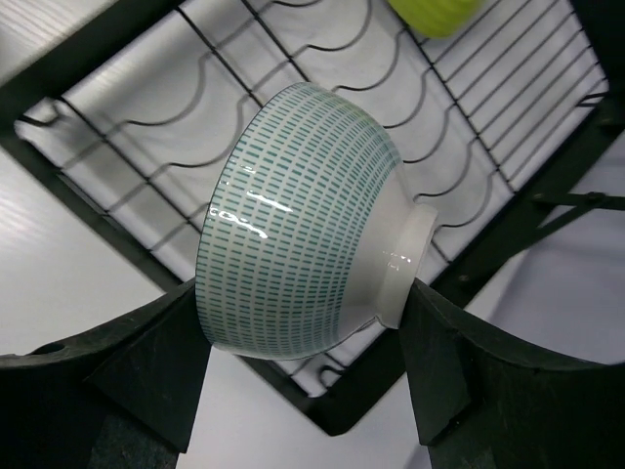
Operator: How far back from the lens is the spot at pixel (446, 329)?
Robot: roughly 8.9 centimeters
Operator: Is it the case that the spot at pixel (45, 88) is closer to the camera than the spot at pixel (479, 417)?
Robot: no
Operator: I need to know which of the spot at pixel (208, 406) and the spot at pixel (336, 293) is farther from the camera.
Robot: the spot at pixel (208, 406)
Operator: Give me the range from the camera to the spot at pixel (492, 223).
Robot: roughly 33.4 centimeters
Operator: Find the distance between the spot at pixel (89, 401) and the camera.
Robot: roughly 6.7 centimeters
